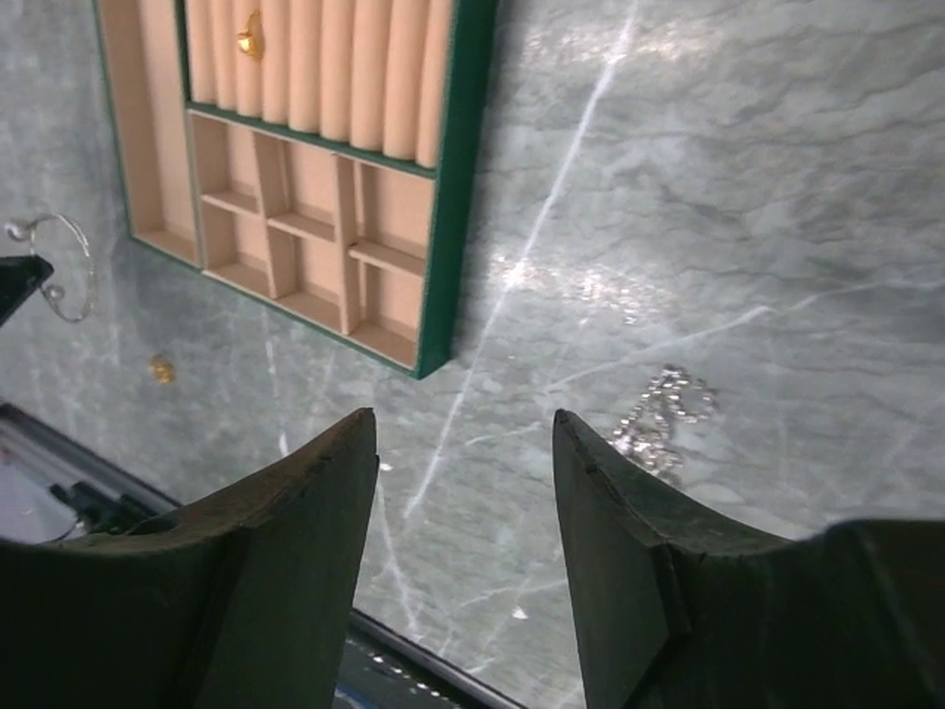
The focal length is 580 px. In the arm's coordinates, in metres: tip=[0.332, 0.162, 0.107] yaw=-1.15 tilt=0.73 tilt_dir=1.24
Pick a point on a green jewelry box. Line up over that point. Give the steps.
Green jewelry box: pixel (297, 136)
Going straight down, the gripper lands at: (606, 318)
Gap right in the image ≈ -0.129 m
Gap up in the image ≈ 0.064 m
Image right, in the arm's axes = (cos(yaw), sin(yaw)) = (cos(-1.15), sin(-1.15)) = (0.408, -0.913)
Image up, in the arm's axes = (-sin(yaw), cos(yaw)) = (0.913, 0.408)
Move = gap right · image right + gap up · image up = -0.129 · (0.408, -0.913) + 0.064 · (0.913, 0.408) = (0.006, 0.144) m
Target = tip + move = (0.332, 0.162) + (0.006, 0.144) = (0.338, 0.306) m
Length of the move = √(0.006² + 0.144²) = 0.144 m
Lined up before moving (within 0.02 m)? 0.144 ≥ 0.02, so no
